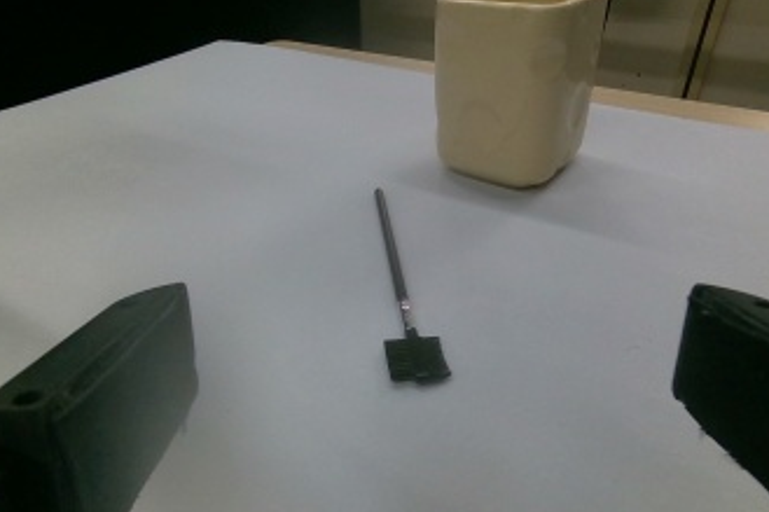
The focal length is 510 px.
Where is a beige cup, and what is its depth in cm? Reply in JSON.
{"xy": [517, 33], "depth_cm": 26.6}
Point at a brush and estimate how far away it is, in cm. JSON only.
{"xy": [417, 363], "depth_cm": 21.3}
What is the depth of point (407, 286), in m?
0.259
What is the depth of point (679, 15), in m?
1.233
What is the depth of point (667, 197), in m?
0.307
